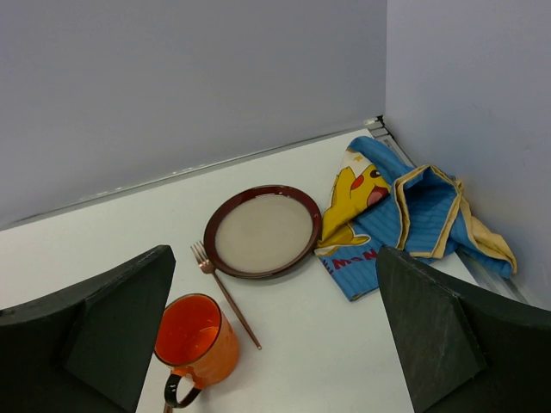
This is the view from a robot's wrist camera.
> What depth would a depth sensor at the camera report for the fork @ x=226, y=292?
20.2 inches
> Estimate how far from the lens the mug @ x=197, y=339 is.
18.1 inches
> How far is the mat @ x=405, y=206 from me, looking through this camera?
18.3 inches
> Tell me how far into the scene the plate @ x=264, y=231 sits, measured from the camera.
23.1 inches
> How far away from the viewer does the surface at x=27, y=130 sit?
25.8 inches
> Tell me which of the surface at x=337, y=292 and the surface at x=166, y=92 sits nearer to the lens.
the surface at x=337, y=292
